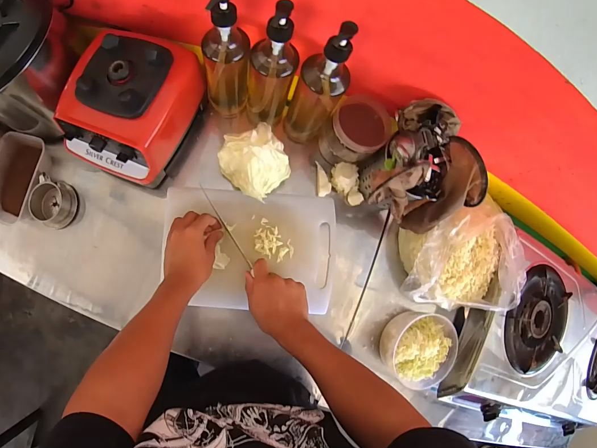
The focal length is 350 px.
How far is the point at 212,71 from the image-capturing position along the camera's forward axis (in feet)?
1.55

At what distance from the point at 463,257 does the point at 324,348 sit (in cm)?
30.2

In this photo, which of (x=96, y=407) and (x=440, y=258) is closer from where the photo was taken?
(x=96, y=407)

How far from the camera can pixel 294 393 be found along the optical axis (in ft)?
1.82

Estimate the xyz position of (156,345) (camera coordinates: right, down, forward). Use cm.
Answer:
(-17.0, 14.9, 38.4)

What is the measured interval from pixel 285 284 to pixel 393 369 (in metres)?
0.25

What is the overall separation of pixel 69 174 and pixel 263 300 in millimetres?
475

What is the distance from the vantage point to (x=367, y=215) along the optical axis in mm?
766

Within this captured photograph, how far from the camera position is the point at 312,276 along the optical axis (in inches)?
24.44

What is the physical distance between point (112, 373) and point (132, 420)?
0.183 feet

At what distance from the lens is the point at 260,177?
1.845 feet

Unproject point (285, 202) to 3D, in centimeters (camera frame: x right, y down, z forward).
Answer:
(-2.3, -3.9, 62.8)

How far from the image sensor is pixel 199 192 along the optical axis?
23.90 inches

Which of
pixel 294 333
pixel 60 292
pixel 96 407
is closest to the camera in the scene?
pixel 96 407

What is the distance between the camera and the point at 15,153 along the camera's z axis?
0.51 metres

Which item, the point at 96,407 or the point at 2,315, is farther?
the point at 2,315

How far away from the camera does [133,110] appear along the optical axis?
43.9cm

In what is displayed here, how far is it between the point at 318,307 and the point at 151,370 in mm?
333

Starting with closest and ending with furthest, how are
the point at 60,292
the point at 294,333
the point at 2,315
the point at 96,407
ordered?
the point at 96,407 → the point at 294,333 → the point at 60,292 → the point at 2,315

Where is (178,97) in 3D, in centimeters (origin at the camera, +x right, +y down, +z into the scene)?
(-16.8, -19.0, 47.0)

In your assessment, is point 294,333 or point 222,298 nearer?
point 294,333

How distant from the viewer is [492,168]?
570mm

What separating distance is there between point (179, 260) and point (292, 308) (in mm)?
186
